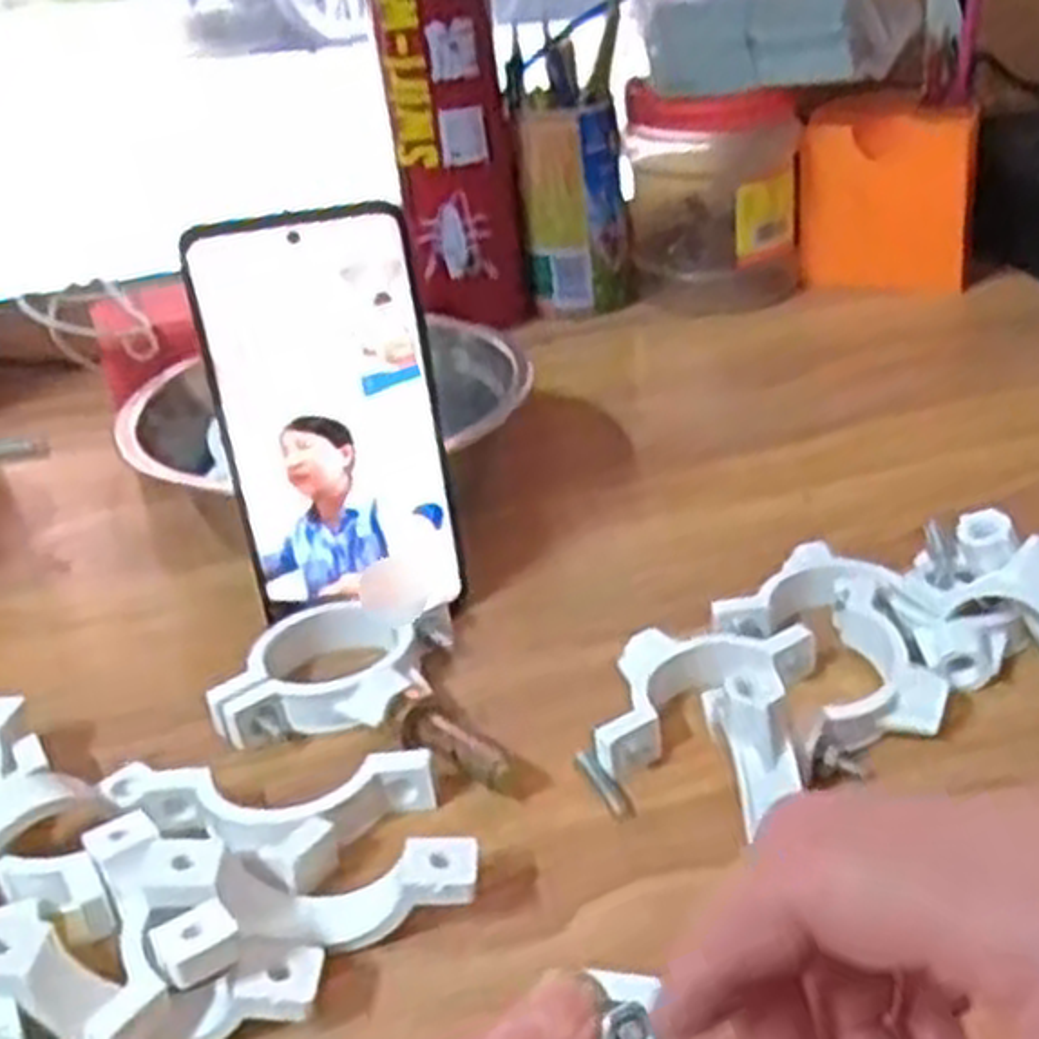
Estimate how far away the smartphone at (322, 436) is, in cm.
47.9
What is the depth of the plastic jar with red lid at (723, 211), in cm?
79.7
